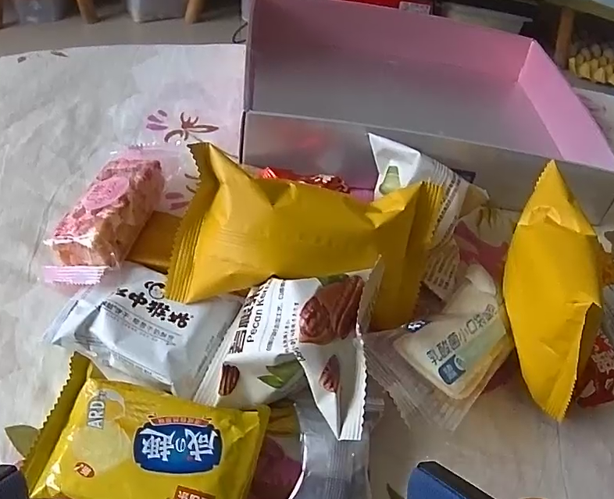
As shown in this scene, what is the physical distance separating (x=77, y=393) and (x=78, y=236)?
84 mm

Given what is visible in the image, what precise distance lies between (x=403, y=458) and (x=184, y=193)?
196 mm

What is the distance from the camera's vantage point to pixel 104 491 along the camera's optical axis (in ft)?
0.64

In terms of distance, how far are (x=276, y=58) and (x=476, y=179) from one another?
0.650ft

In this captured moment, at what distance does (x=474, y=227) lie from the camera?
349mm

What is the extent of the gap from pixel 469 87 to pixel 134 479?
0.41m

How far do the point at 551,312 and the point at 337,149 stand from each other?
15.8 centimetres

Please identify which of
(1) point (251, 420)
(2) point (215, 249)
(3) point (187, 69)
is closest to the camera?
(1) point (251, 420)

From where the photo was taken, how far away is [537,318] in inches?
9.21

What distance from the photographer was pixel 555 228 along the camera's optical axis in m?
0.26

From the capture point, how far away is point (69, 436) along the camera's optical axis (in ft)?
0.68

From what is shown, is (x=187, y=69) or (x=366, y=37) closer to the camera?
(x=187, y=69)

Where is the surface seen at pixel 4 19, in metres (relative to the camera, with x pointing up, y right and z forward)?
(0.555, -0.666, 1.141)

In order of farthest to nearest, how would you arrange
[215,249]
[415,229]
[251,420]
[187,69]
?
1. [187,69]
2. [415,229]
3. [215,249]
4. [251,420]

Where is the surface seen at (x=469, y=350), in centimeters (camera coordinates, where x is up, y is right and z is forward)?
(-4.1, 7.0, 24.1)

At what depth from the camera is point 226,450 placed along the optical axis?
21.2cm

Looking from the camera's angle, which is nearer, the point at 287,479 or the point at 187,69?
the point at 287,479

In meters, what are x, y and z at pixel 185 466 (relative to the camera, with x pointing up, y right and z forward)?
(-0.081, -0.044, 0.204)

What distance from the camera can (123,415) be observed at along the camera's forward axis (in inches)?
8.41

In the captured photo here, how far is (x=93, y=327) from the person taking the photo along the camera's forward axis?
9.87 inches

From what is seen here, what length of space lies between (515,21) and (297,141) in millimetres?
1147

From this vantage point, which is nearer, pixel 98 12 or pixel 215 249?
pixel 215 249

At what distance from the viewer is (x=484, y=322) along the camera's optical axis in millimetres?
251
